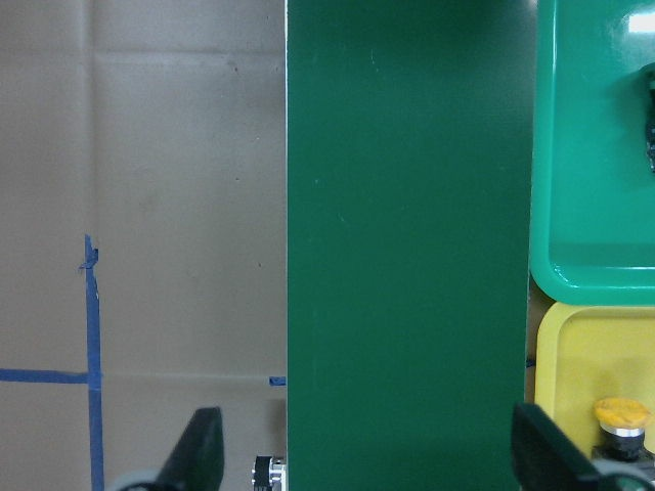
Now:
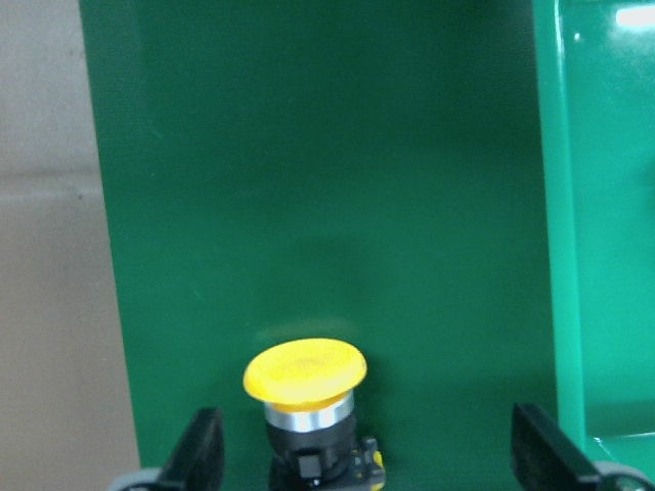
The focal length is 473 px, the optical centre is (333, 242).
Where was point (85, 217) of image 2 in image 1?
[236, 84]
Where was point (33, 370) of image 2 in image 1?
[189, 184]
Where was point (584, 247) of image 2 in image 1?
[560, 134]
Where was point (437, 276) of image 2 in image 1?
[467, 109]
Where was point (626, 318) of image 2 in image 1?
[584, 185]
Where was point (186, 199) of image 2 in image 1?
[331, 51]
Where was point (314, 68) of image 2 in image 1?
out of view
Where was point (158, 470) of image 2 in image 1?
on the gripper
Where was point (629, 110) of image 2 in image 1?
[597, 47]
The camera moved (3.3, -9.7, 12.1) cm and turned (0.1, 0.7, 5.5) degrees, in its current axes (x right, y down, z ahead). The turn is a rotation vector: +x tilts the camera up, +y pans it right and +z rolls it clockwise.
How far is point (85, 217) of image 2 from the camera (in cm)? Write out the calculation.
Match in image 1: (236, 84)
Lens distortion: small
Corrected for the turn = (236, 84) rotated by (-0.1, -0.7, -5.5) degrees = (215, 95)
Parallax in x = 215 - 85 = 130 px
Pixels from centre = 215 - 333 = -118 px
Depth = (focal length * move right - pixels from centre * move ahead) / parallax = (473 * 3.3 - (-118) * 12.1) / 130 = (1560.9 - (-1427.8)) / 130 = 2988.7 / 130 = 23.0 cm
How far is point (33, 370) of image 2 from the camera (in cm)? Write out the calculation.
Match in image 1: (189, 184)
Lens distortion: small
Corrected for the turn = (189, 184) rotated by (-0.1, -0.7, -5.5) degrees = (178, 199)
Parallax in y = 199 - 370 = -171 px
Pixels from centre = 199 - 242 = -43 px
Depth = (focal length * move down - pixels from centre * move ahead) / parallax = (473 * (-9.7) - (-43) * 12.1) / (-171) = (-4588.1 - (-520.3)) / (-171) = -4067.8 / (-171) = 23.8 cm
